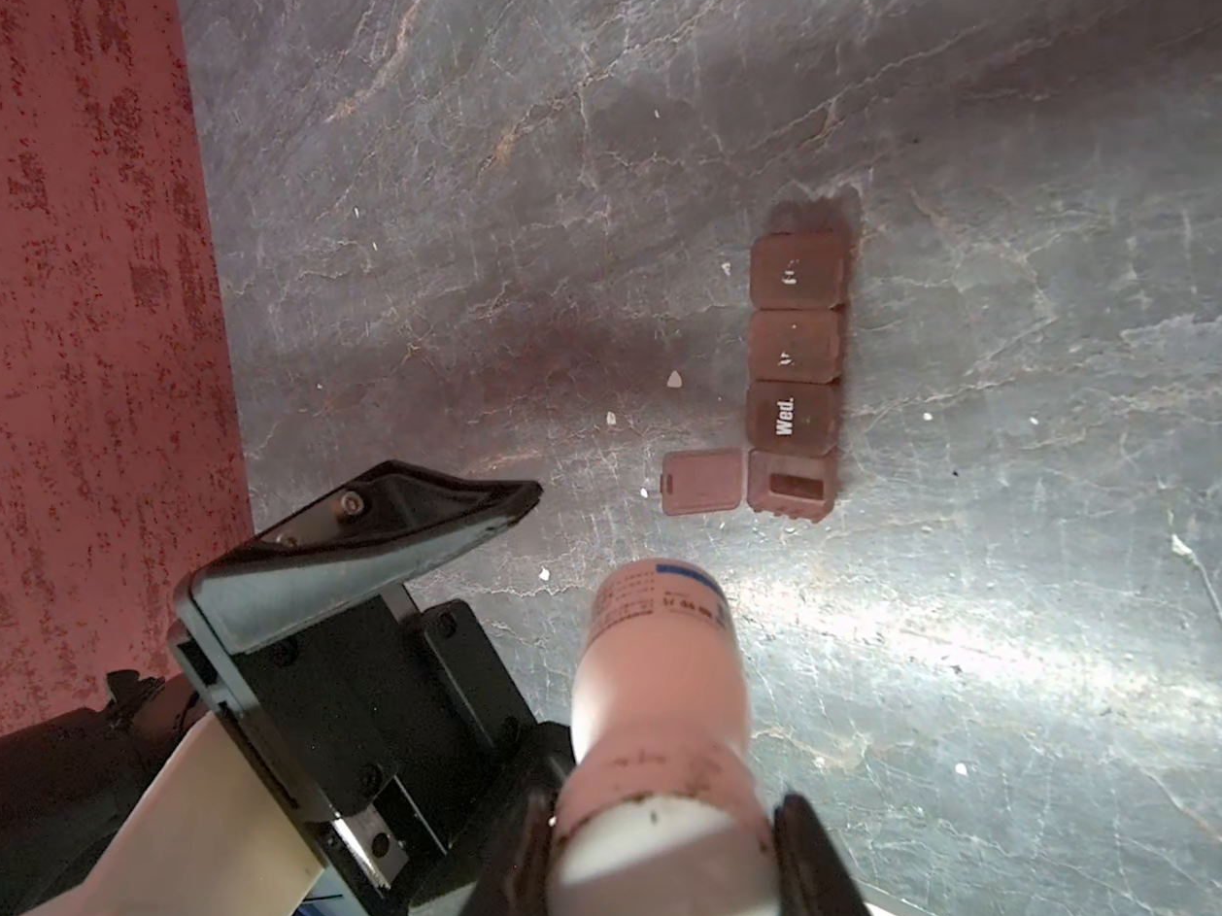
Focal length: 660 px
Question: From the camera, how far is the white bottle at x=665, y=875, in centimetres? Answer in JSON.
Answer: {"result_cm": 8.3}

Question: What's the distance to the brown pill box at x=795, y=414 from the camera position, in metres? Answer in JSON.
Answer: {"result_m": 0.284}

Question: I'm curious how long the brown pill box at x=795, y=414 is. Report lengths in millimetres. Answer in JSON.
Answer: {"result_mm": 41}

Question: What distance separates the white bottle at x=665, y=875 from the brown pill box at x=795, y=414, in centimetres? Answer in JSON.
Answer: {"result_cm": 22.0}

